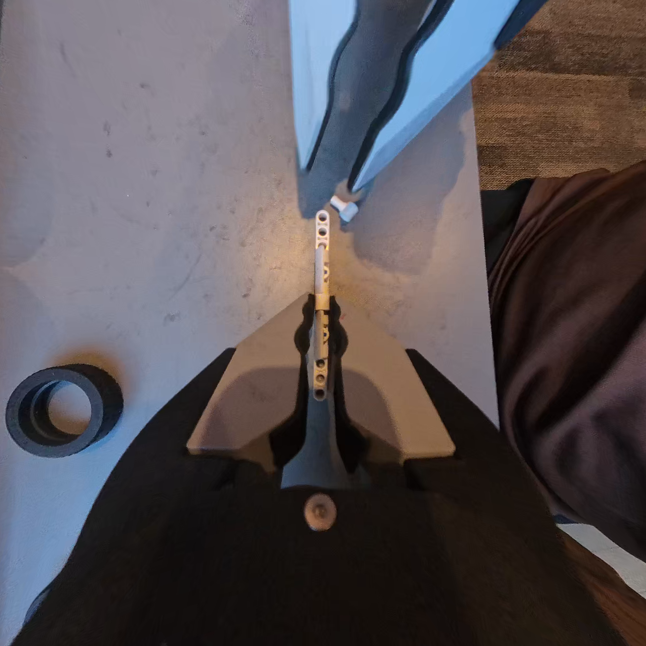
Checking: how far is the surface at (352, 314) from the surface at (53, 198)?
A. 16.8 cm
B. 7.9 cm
A
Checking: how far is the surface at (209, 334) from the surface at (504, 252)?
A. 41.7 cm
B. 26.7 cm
B
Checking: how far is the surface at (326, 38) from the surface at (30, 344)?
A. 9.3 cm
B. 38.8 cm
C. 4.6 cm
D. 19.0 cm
D
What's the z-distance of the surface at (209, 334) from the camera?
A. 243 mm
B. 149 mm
B
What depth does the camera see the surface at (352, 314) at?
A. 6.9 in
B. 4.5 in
B
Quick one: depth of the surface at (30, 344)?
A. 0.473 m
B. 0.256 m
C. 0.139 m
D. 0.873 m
C
